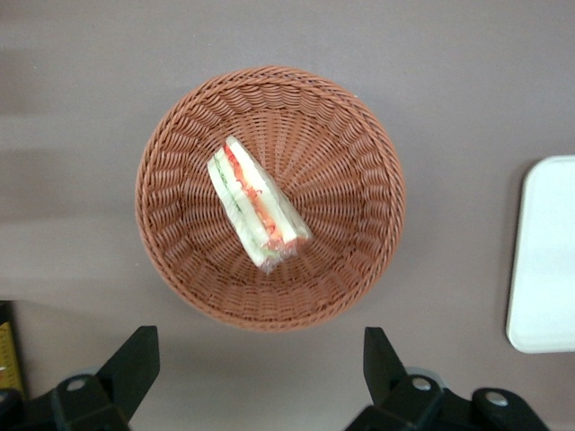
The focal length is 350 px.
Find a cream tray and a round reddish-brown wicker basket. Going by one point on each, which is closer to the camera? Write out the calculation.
Cream tray: at (544, 260), depth ≈ 45.3 cm
Round reddish-brown wicker basket: at (162, 207), depth ≈ 39.6 cm
Depths: 39.6 < 45.3
Closer: round reddish-brown wicker basket
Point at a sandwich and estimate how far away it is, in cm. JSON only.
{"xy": [257, 206], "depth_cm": 33.0}
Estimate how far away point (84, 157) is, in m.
0.417
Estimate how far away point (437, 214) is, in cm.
43.9
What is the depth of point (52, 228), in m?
0.437
